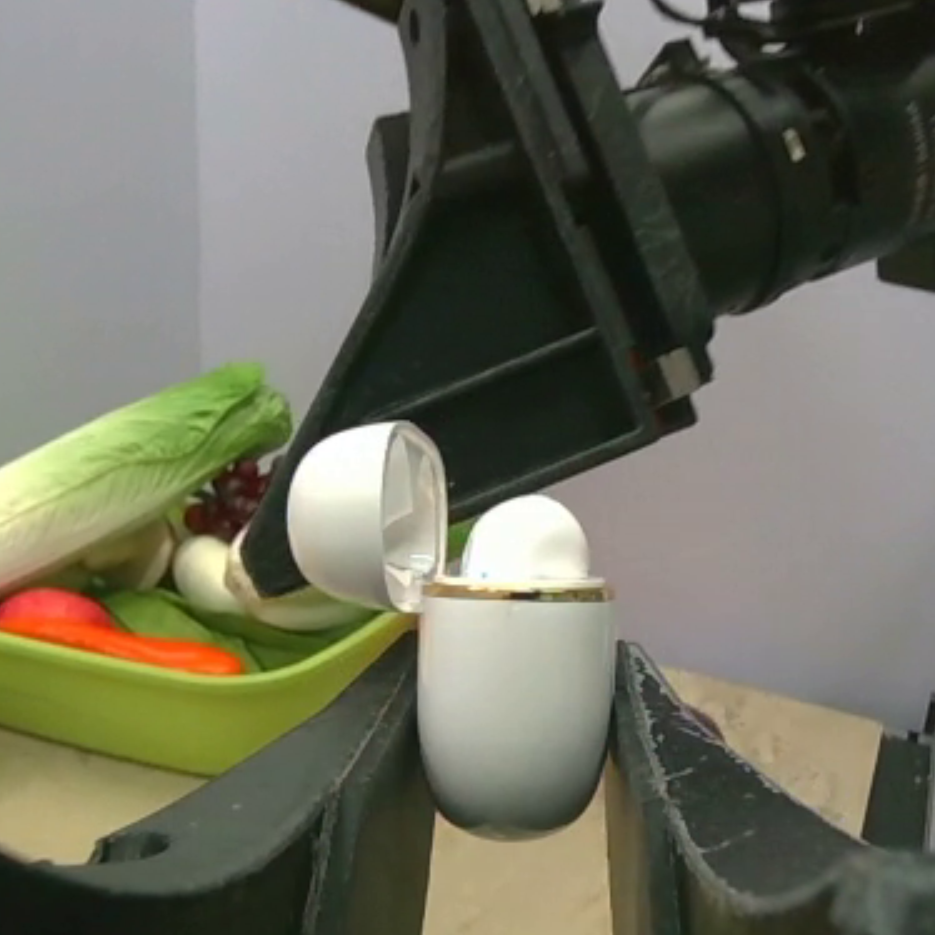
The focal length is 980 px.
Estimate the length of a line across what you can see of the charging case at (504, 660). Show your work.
Real size ≈ 5.2 cm
Edge pixels: (370, 426), (586, 803)
Size in the image = √((586 - 370)² + (803 - 426)²) = 434 px
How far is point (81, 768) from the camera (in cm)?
57.7
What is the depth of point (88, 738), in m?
0.58
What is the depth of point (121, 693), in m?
0.55
